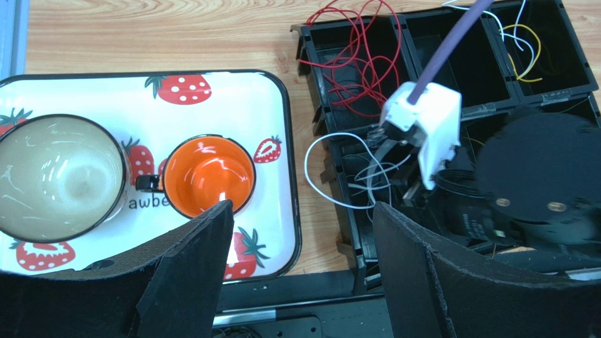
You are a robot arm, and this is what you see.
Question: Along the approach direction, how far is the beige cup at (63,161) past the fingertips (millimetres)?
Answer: 142 mm from the fingertips.

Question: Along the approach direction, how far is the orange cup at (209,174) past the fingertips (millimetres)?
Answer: 153 mm from the fingertips.

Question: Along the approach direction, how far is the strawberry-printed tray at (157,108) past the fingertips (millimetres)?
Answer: 228 mm from the fingertips.

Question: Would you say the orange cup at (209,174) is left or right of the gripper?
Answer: Going by the photo, left.

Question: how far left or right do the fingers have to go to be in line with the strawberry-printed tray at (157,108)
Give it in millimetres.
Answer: Roughly 190 mm left for the strawberry-printed tray at (157,108).

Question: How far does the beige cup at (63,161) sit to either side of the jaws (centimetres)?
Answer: Around 27.1 cm left.

